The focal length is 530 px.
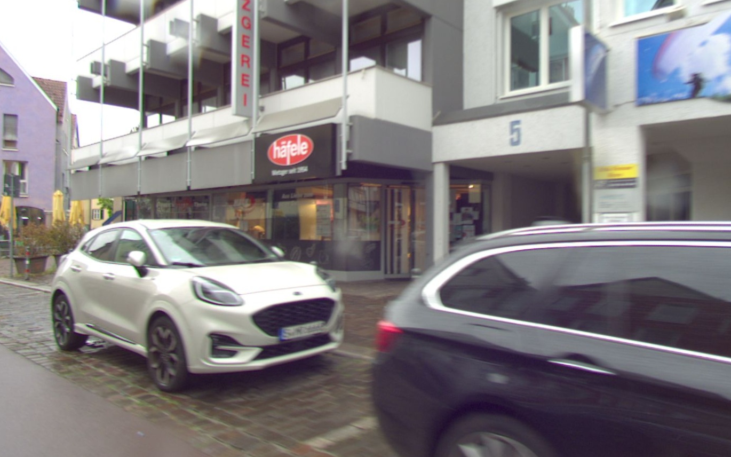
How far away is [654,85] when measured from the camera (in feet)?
24.0

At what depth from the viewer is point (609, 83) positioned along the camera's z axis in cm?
778

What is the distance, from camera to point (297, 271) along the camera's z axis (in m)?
5.29

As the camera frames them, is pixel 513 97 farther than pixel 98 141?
No

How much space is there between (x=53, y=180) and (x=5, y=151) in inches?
119

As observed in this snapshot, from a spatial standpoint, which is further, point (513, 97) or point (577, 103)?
point (513, 97)

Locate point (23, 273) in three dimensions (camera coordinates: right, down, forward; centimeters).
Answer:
(-961, 122, 1571)

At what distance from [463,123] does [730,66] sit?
5.40 meters

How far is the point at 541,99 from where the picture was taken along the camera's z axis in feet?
33.1

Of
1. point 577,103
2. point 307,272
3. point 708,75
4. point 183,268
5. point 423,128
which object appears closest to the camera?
point 183,268

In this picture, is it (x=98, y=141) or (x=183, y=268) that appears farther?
(x=98, y=141)

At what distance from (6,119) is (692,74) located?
3956 centimetres

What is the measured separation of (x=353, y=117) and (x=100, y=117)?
12.1 m

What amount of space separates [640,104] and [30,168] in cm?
3813

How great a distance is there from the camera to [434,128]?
11.9m

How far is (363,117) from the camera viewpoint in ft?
33.9

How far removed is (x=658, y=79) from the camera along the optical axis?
7.28 m

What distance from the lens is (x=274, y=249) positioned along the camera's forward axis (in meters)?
6.18

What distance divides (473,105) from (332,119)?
305 cm

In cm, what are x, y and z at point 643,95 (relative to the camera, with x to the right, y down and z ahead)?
(403, -187, 743)

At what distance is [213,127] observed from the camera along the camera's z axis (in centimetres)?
1382

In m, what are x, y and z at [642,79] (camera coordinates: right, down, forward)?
(4.03, -2.10, 7.44)

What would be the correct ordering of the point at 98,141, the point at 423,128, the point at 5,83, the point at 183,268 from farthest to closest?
the point at 5,83
the point at 98,141
the point at 423,128
the point at 183,268
